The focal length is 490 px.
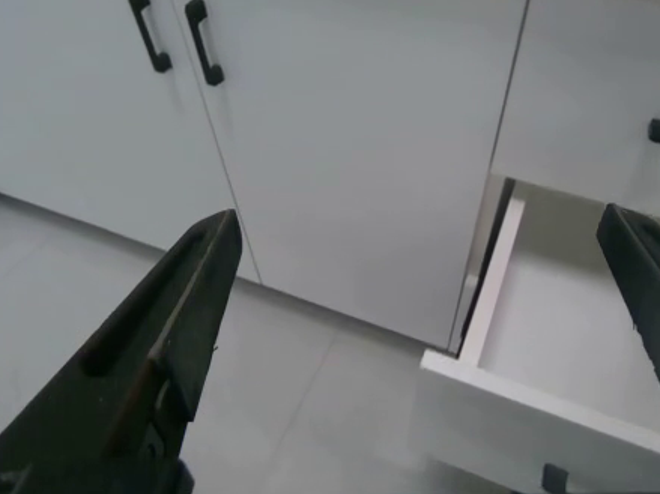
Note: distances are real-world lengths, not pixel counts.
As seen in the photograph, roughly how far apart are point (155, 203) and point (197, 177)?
149mm

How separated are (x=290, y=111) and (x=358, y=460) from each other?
61.8 centimetres

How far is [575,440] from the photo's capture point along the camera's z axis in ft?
1.28

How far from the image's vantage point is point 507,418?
0.42 meters

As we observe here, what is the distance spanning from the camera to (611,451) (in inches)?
14.71

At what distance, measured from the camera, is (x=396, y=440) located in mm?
878

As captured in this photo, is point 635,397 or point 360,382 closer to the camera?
point 635,397

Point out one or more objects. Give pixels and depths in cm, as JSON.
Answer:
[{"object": "drawer", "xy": [569, 316], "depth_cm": 60.6}]

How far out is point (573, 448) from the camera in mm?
401

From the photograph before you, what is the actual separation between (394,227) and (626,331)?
1.078ft

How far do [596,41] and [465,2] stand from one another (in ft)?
0.37

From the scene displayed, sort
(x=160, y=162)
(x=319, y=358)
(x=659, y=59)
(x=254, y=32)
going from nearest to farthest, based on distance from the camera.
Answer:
(x=659, y=59) → (x=254, y=32) → (x=160, y=162) → (x=319, y=358)

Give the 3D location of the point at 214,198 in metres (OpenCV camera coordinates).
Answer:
(-0.180, -0.074, 0.781)

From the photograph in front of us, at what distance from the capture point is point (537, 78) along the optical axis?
418 millimetres

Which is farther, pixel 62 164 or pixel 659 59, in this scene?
pixel 62 164

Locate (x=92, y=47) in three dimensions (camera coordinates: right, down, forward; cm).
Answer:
(-30.4, -25.7, 65.5)

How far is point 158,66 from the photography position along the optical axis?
0.62 metres

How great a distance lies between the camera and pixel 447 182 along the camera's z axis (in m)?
0.55
